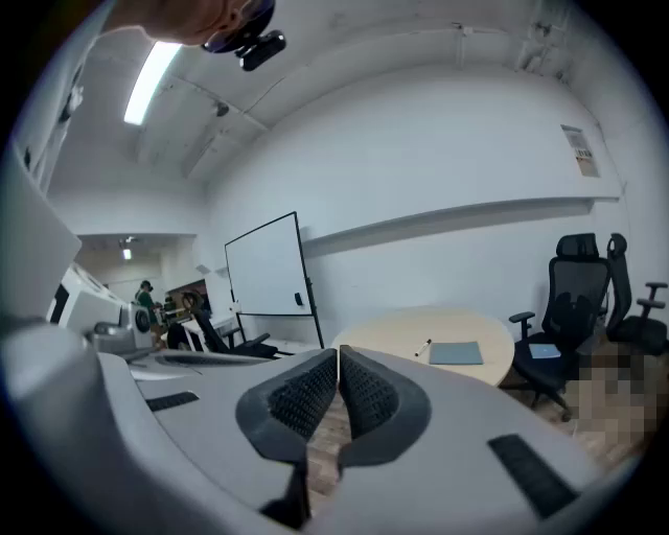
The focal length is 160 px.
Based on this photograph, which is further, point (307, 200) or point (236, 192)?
point (236, 192)

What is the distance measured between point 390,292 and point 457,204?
98.1 centimetres

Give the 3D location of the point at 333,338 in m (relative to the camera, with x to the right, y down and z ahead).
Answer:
(-0.047, 0.840, 1.784)

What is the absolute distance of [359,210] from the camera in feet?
4.541

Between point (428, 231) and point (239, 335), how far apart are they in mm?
3365

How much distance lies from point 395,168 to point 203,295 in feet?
13.491

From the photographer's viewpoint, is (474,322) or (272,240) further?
(272,240)

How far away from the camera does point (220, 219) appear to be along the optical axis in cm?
234.5

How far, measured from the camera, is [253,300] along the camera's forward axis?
1.806 metres

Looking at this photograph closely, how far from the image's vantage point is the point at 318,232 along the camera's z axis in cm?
156.5

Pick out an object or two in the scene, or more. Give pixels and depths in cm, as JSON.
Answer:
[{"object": "whiteboard", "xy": [266, 265], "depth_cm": 166.0}, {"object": "grey notebook", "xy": [458, 353], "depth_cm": 58.3}, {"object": "pen", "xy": [424, 346], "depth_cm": 72.2}, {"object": "round table", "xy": [397, 330], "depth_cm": 100.9}]

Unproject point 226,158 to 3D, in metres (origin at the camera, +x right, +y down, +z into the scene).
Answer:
(-2.015, -1.975, 2.159)

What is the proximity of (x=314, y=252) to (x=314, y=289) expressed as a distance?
1.452ft

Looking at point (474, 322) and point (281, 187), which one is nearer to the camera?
point (474, 322)

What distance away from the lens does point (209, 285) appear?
8.712 feet

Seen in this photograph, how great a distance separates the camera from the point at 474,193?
980mm

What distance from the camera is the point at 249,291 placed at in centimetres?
182.7

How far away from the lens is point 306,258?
6.061ft
